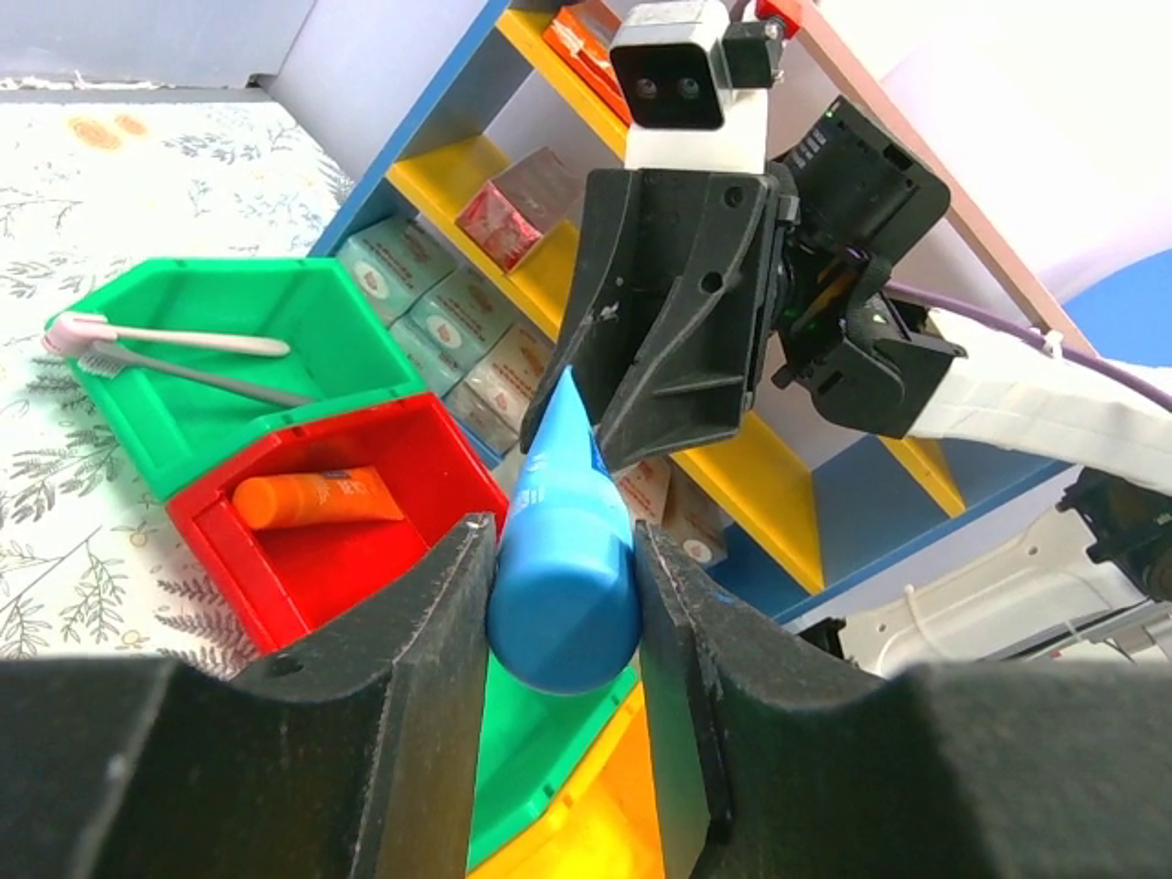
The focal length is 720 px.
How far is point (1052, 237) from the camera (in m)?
0.640
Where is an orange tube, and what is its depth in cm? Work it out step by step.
Position in the image: (336, 495)
Endpoints: (315, 475), (318, 522)
Size in the image = √((318 − 315)² + (522 − 475)²) = 47 px
True size ≈ 2.8 cm
Depth = focal length × true size / size in the image = 720 × 2.8 / 47 = 42.9 cm
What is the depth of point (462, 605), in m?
0.095
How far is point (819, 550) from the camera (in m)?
0.656
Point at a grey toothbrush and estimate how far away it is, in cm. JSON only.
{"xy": [107, 358], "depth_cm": 36.9}
